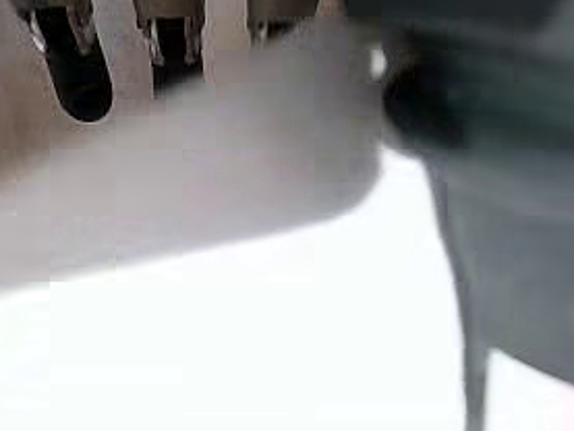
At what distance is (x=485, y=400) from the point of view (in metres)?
0.095

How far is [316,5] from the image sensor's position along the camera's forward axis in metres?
0.150

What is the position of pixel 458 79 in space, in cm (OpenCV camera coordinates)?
(1.6, -1.3, 6.8)

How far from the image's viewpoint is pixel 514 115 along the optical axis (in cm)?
6.5

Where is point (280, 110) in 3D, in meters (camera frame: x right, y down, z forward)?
(-0.002, -0.023, 0.146)

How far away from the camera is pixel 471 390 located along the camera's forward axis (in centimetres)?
9.9

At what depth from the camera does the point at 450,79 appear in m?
0.069

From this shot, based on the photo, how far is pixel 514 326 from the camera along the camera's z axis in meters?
0.081

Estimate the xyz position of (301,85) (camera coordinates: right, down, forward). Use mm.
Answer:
(2, -26, 138)

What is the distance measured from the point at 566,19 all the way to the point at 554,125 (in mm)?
11

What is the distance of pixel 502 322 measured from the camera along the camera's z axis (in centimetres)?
8.2

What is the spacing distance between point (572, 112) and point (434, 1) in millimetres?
16

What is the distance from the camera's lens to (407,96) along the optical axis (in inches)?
2.97

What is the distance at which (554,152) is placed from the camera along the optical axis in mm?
65
